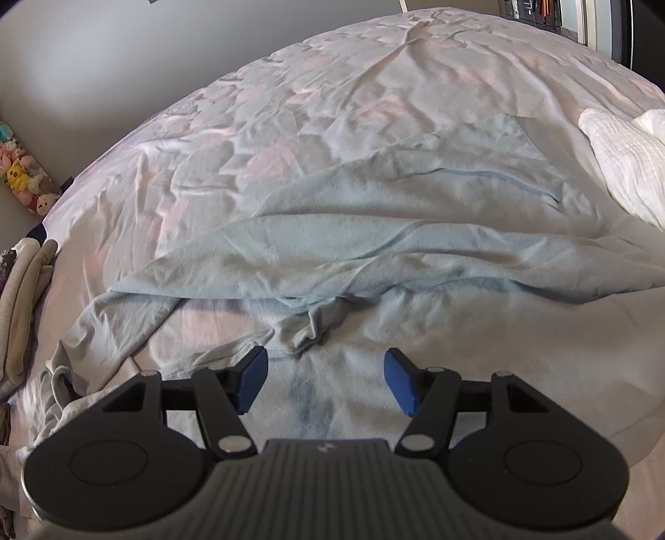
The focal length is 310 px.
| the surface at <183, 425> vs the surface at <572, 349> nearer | the surface at <572, 349> |
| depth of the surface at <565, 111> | 24 cm |
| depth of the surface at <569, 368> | 13 cm |
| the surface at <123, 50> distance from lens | 108 cm |
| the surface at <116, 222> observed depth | 43 cm |
